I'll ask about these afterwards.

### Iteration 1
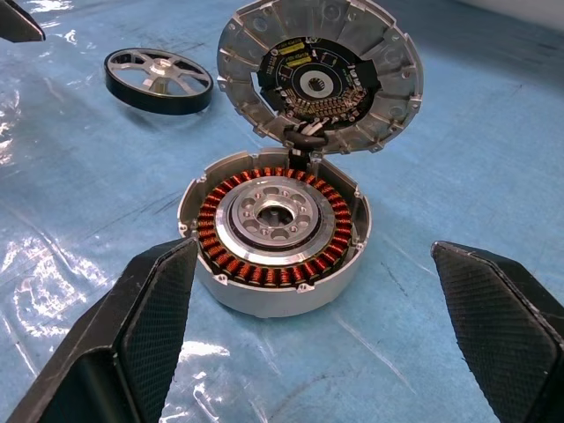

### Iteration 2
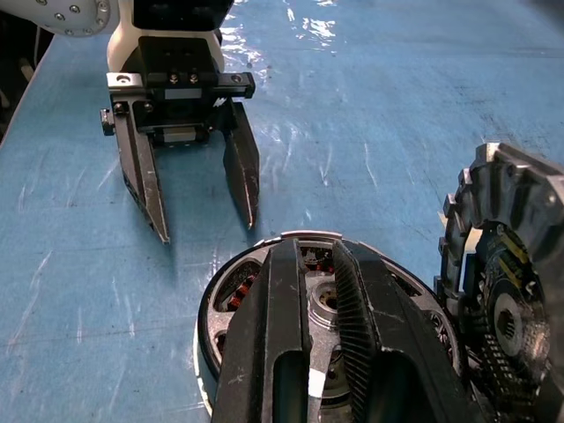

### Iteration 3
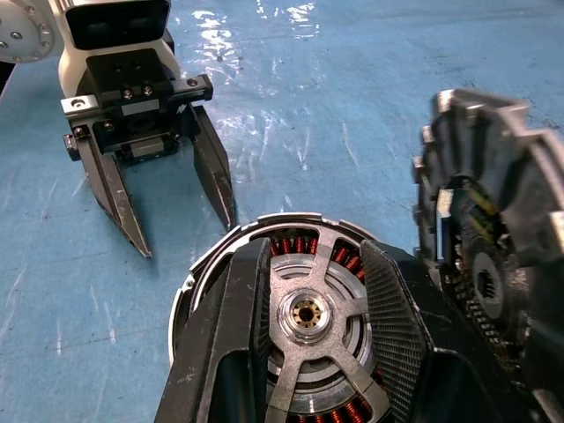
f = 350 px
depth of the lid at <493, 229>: 6.5 centimetres
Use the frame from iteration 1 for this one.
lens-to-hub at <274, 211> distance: 18.2 centimetres
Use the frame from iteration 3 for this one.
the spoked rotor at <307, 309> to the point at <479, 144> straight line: 6.4 centimetres
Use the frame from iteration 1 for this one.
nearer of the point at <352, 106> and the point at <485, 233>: The point at <352, 106>
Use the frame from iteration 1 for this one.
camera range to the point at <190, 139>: 25.3 centimetres
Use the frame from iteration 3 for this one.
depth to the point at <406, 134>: 23.1 centimetres
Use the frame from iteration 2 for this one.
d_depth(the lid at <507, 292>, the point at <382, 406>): 2.5 centimetres
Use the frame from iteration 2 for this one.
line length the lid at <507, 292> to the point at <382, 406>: 5.0 centimetres
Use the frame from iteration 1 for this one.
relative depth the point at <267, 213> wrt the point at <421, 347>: 2.9 centimetres
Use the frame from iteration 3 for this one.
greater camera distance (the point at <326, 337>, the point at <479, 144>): The point at <326, 337>
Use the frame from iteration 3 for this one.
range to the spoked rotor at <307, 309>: 10.4 centimetres
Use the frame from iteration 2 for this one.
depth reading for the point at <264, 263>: 8.2 centimetres
